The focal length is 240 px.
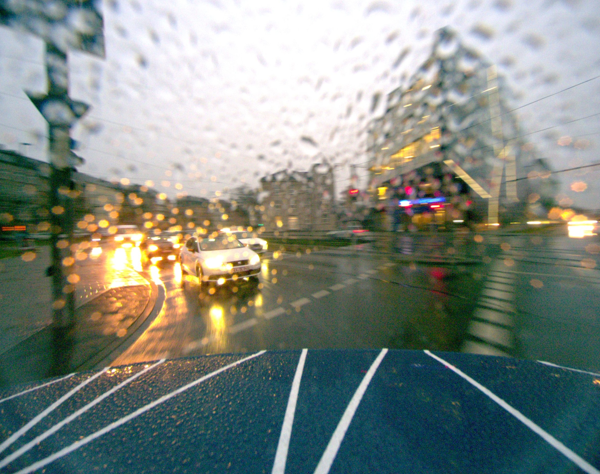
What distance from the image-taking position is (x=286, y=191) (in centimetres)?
5509

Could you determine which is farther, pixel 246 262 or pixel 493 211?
pixel 493 211

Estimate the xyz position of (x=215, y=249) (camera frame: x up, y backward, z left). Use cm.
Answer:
(-48, -948, 336)

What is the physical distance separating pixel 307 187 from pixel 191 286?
165ft

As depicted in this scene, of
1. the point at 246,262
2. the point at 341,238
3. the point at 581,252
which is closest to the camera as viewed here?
the point at 246,262

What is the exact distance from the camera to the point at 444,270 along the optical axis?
25.8 ft

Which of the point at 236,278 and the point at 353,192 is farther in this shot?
the point at 353,192

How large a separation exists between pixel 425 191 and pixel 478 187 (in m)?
13.5

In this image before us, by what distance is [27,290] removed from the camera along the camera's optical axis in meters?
7.06

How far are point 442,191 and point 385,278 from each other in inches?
1358

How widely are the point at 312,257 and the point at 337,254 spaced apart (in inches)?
57.2

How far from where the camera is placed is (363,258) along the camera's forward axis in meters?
11.0

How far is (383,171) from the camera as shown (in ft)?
152

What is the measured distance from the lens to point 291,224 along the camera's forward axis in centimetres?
5583

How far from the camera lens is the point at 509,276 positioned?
6480 millimetres

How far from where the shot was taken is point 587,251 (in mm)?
10577

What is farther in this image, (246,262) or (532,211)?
(532,211)

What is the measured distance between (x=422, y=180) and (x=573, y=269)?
33.4 metres

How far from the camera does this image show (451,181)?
35.3 metres

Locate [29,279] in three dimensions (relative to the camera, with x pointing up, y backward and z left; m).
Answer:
(-1.51, -8.81, 9.75)

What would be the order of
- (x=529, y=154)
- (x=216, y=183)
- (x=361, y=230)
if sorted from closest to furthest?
1. (x=216, y=183)
2. (x=361, y=230)
3. (x=529, y=154)

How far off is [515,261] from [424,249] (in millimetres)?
5038

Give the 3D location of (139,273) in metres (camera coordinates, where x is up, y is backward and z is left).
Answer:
(-1.53, -10.19, 6.78)
